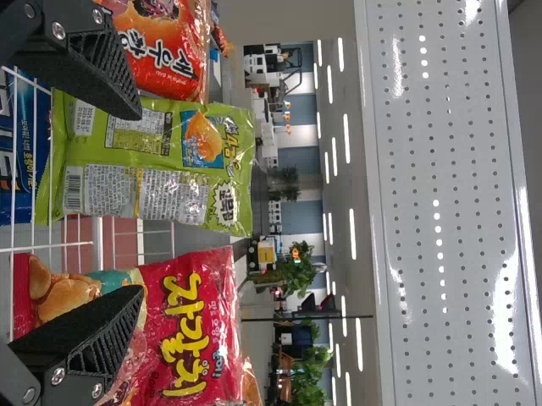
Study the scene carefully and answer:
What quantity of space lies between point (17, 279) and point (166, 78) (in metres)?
0.250

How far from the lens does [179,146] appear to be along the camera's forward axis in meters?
0.370

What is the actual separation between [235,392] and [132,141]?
283 millimetres

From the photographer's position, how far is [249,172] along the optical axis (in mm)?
426

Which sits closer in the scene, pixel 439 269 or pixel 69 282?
pixel 69 282

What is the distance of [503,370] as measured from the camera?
0.378 metres

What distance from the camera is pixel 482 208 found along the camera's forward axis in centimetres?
39.7

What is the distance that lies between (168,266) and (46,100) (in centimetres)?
22.5

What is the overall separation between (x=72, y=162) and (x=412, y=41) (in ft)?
1.392

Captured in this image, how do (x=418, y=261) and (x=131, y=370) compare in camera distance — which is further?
(x=418, y=261)

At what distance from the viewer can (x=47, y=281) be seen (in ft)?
0.957

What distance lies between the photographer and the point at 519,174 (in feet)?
1.311

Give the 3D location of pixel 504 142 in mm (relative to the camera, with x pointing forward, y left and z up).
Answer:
(405, -281, 72)

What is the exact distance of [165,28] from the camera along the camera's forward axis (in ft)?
1.238

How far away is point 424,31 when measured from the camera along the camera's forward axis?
42.1cm

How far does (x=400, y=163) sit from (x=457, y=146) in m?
0.074

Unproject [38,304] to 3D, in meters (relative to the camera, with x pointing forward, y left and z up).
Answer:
(0.289, 0.206, -0.090)

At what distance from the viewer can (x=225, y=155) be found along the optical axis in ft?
1.312

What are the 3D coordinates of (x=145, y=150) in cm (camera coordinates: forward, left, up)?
(35.3, 13.7, 5.4)

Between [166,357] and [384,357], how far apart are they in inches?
9.56

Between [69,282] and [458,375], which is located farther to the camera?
[458,375]
